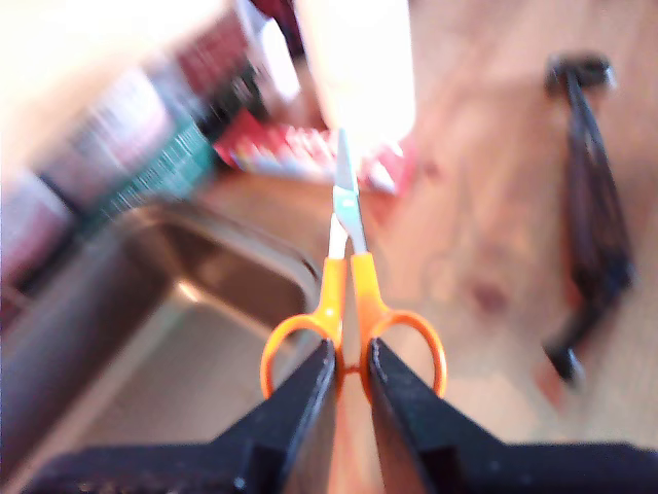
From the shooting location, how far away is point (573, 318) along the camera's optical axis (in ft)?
0.863

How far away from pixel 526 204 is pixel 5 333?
31.7 cm

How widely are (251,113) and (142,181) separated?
0.109 metres

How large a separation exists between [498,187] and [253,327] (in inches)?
7.56

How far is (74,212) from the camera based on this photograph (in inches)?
11.95

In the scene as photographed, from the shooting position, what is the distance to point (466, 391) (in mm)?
251

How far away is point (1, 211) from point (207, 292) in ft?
0.401

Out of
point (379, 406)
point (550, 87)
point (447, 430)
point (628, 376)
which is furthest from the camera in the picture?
point (550, 87)

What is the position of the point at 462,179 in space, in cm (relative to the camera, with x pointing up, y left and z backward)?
(5.5, -8.7, -33.5)

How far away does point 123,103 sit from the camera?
30.0cm

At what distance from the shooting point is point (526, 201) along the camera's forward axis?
314 millimetres

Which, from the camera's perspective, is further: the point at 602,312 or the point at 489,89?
the point at 489,89

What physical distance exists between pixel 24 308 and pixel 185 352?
90 mm

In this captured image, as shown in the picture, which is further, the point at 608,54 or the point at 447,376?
the point at 608,54

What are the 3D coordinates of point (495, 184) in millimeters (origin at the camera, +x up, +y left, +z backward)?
(50, -108, -327)

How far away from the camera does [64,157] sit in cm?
28.6

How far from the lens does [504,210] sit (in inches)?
12.34

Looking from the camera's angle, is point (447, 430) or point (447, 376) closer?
point (447, 430)

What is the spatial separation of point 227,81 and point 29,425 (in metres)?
0.267

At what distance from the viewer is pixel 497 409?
0.243 metres

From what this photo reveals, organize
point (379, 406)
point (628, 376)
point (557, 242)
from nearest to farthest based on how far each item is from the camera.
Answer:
1. point (379, 406)
2. point (628, 376)
3. point (557, 242)

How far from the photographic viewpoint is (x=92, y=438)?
276 mm

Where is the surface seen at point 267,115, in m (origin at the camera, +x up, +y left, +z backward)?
(0.118, 0.061, -0.391)
